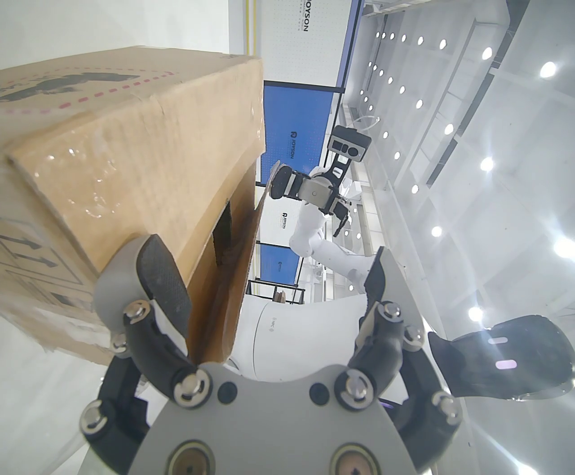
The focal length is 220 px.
Prompt: Who's closer to the camera, pixel 85,362 or pixel 284,84?
Response: pixel 85,362

Prompt: I'd like to know which is nearer the camera: pixel 508,231 or pixel 223,116.
Response: pixel 223,116

Prompt: How far away from the viewer does pixel 412,97 sit? (in m) Just the number.
Response: 5.894

Prompt: How big is the depth gap between pixel 84,382 and pixel 206,212? (in m) Just the number.
Response: 0.109

Prompt: Calculate the distance from pixel 284,84 to pixel 412,97. (in m) Just the number.
Response: 5.613

Prompt: how far between pixel 84,382 and pixel 508,231
(in m) Just the number.
Response: 5.502

